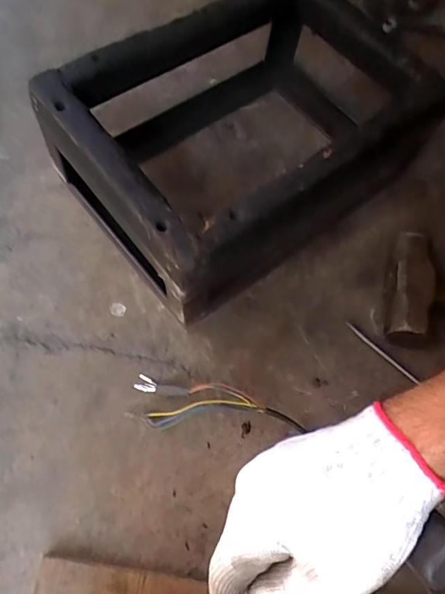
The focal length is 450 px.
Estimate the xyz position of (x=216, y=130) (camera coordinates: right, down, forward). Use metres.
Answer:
(-0.008, -0.233, 0.630)

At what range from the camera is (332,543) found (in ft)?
0.70

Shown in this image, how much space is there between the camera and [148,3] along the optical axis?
0.72 meters

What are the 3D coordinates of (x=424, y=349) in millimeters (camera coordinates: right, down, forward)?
(228, 59, 509)

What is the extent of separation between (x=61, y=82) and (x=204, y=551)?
45.2cm

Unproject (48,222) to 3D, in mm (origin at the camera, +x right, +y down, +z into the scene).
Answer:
(-208, -89, 545)

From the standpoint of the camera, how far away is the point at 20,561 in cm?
40.5

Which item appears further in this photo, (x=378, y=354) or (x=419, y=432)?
(x=378, y=354)

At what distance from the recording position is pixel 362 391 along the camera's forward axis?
1.616ft

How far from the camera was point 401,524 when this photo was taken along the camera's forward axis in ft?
0.70

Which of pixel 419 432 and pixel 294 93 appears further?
pixel 294 93

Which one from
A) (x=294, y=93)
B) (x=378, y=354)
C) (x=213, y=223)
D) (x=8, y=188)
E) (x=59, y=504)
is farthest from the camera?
(x=294, y=93)

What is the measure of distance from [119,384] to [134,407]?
29mm

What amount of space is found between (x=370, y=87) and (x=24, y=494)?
1.978 feet

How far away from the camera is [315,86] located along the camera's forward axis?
65.4cm

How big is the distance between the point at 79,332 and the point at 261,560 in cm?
33.3

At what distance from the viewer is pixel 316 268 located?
541 millimetres

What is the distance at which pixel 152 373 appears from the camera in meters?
0.48

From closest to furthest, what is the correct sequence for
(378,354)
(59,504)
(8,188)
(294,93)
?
(59,504) < (378,354) < (8,188) < (294,93)

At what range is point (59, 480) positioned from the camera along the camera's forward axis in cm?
43.3

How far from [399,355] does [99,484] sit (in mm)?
342

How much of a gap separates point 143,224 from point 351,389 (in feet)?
0.94

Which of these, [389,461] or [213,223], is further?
[213,223]
